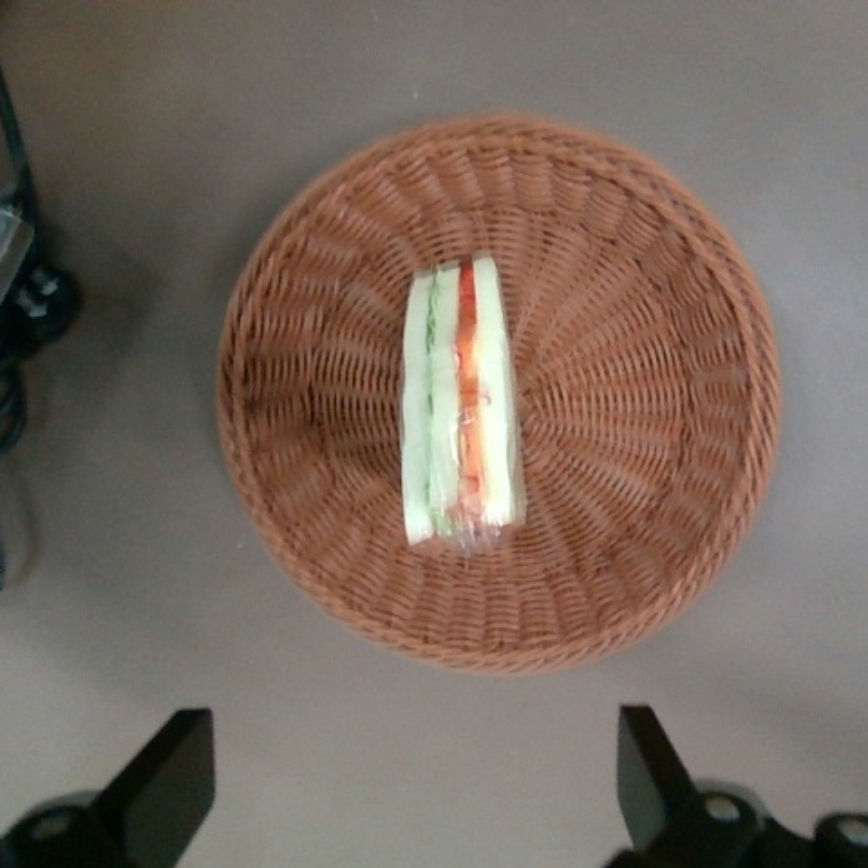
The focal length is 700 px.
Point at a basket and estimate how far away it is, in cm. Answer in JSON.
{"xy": [655, 471], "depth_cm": 40.9}
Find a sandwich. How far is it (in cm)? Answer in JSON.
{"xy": [462, 404], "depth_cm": 32.4}
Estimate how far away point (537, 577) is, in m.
0.43
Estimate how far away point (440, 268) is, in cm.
37.9
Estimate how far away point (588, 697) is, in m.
0.46
